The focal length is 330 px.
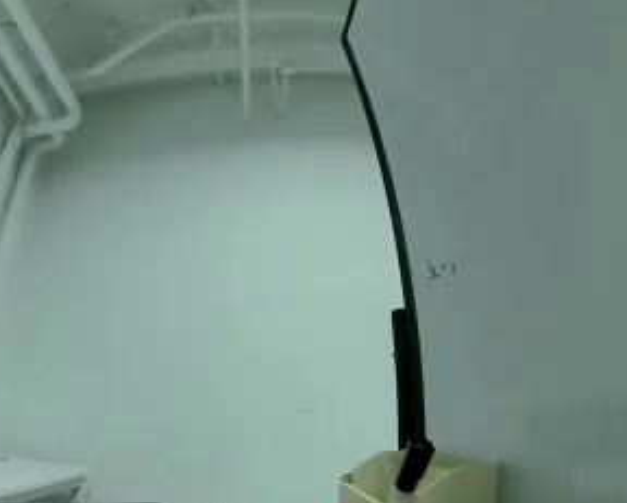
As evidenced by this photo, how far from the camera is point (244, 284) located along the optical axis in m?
1.672

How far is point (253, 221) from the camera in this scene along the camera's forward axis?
1833 millimetres

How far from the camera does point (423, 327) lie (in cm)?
38.1

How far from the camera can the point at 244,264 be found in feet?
5.635

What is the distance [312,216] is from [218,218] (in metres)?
0.516

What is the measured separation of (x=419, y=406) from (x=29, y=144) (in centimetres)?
248.2

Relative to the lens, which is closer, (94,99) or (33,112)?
(33,112)

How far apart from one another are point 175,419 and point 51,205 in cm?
154.4

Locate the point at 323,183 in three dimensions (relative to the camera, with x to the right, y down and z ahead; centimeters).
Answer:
(6.2, -39.2, 201.4)

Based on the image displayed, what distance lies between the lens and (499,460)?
238mm

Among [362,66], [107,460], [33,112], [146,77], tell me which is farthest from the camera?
[146,77]

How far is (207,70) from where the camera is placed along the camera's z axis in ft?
6.670

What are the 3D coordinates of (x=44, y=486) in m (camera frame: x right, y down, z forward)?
(-1.045, 0.911, 0.787)

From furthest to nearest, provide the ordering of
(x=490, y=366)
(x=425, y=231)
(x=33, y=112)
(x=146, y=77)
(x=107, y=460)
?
(x=146, y=77), (x=33, y=112), (x=107, y=460), (x=425, y=231), (x=490, y=366)

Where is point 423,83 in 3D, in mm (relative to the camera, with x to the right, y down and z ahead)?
(138, -205, 414)

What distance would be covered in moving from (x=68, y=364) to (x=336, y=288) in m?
1.485

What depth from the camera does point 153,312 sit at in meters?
1.517

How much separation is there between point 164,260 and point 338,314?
3.154 feet

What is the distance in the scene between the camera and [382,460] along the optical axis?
12.18 inches

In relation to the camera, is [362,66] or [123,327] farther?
[123,327]

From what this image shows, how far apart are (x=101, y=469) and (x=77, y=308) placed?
88.9 centimetres

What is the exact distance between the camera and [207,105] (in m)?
2.158

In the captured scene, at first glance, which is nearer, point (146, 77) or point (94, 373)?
point (94, 373)
